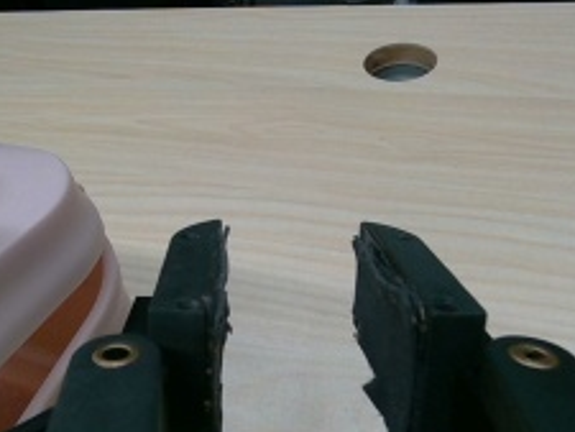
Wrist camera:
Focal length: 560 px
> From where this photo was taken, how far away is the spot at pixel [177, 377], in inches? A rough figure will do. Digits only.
3
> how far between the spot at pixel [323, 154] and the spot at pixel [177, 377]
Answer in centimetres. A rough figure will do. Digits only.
27
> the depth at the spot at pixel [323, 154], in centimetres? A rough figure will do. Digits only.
34
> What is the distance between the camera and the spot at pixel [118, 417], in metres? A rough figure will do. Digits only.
0.06
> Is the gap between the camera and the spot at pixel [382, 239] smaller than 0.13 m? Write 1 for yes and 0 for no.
1
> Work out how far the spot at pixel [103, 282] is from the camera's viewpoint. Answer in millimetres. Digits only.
133
